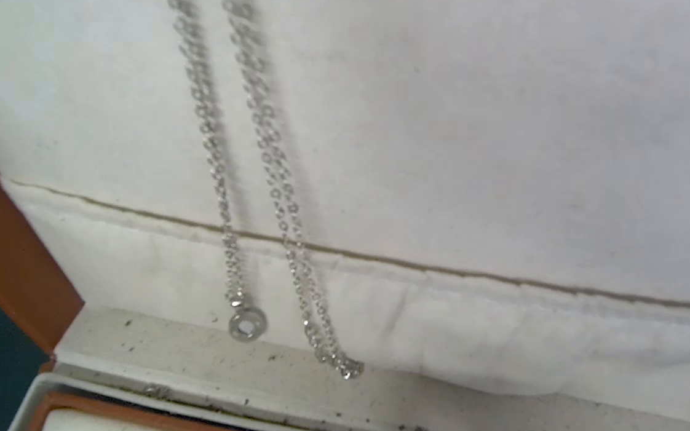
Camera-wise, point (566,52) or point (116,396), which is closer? point (566,52)
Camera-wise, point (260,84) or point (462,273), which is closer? point (260,84)
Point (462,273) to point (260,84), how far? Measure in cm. 6
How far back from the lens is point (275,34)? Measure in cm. 7
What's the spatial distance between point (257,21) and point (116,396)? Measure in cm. 12
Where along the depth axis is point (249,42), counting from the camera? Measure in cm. 8
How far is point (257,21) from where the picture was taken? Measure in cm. 7
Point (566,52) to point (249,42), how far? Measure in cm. 5
